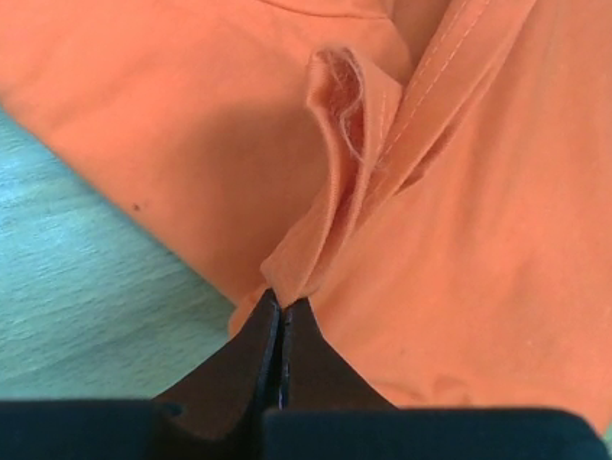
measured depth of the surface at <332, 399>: 0.08 m
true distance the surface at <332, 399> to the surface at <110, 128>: 0.12 m
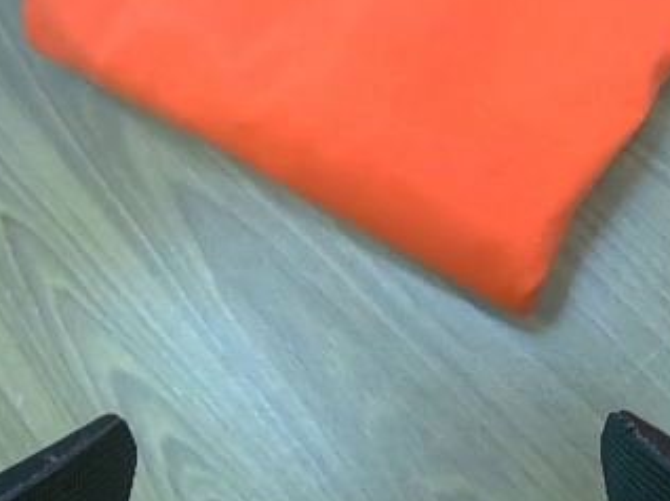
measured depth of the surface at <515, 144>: 0.26 m
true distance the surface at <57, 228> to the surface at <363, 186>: 0.14 m
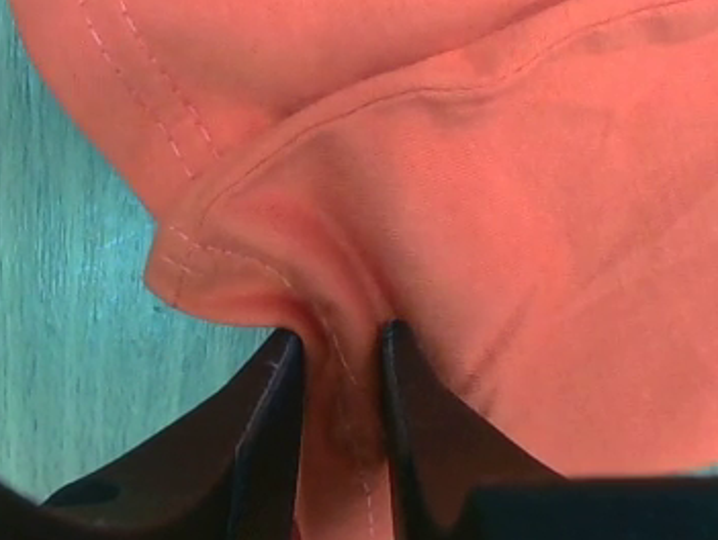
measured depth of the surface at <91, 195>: 0.14 m
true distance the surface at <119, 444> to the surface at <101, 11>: 0.09 m
